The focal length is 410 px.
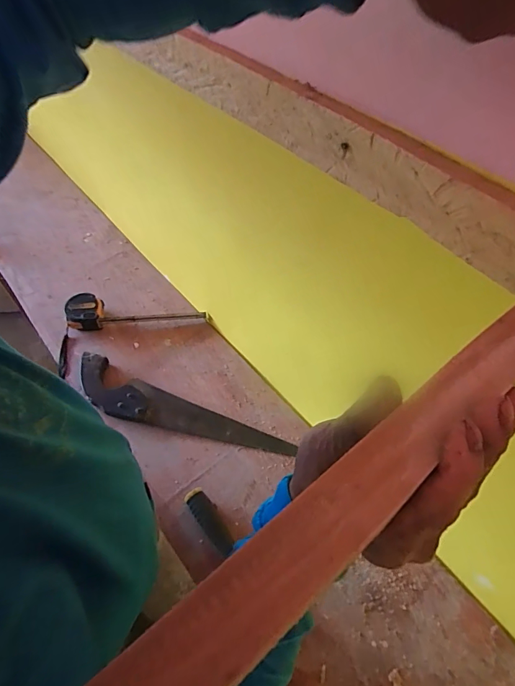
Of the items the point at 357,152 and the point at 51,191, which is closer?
the point at 357,152

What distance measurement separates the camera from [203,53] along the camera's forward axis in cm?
46.4

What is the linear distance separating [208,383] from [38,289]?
46.6cm

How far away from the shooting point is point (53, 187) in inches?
46.57

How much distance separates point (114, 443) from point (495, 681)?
22.70 inches

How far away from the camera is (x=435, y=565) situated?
611mm

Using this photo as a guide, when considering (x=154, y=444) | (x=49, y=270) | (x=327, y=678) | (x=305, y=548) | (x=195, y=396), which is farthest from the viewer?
(x=49, y=270)

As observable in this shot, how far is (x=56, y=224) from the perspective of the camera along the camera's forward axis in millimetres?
1088

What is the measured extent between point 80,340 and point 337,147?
671 mm

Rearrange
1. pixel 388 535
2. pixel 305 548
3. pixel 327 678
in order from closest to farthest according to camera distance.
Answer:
pixel 305 548 → pixel 388 535 → pixel 327 678

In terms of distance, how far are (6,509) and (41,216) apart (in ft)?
3.526

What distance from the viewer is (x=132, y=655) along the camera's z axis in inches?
4.85

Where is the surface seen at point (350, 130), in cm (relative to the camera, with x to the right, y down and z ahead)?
(8.4, -19.1, 36.6)

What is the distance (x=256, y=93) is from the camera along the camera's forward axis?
433 mm

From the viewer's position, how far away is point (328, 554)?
143 mm

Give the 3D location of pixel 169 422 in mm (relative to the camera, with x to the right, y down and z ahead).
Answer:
(-159, 144, 733)

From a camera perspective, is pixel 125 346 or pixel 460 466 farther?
pixel 125 346

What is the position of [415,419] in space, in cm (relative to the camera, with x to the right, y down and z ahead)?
(6.9, 3.4, 17.8)

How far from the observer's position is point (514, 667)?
21.10 inches

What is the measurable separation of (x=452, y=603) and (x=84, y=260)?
3.322 ft

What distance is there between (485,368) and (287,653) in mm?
233

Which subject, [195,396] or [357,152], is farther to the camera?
[195,396]

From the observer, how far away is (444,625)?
56.4 cm
